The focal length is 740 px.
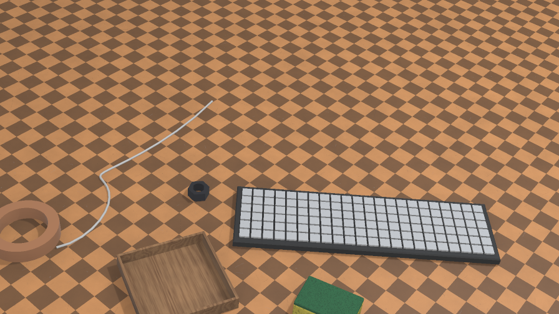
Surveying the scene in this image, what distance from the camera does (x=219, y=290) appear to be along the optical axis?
1106 mm

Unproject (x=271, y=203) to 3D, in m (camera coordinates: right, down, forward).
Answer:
(-0.013, 0.078, 1.236)

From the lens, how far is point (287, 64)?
158.9 cm

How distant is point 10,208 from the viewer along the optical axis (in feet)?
3.824

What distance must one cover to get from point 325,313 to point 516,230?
0.413 meters

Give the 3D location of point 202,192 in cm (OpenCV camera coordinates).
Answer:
(-13.0, 6.0, 124.1)

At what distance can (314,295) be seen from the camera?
1.072 m

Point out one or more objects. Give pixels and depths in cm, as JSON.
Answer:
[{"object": "nut", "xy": [200, 187], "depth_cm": 126.3}, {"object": "keyboard", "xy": [364, 225], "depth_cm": 121.6}]

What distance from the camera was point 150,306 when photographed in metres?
1.071

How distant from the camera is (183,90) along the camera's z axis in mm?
1485

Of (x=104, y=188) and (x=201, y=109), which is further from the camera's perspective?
(x=201, y=109)

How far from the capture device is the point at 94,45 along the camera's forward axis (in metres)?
1.578

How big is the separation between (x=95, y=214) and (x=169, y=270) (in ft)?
0.575

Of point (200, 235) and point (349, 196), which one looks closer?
point (200, 235)

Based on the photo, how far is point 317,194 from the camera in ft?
4.142

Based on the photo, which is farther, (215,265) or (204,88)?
(204,88)

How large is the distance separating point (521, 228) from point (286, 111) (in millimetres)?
496

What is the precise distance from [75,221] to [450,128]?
74.4cm
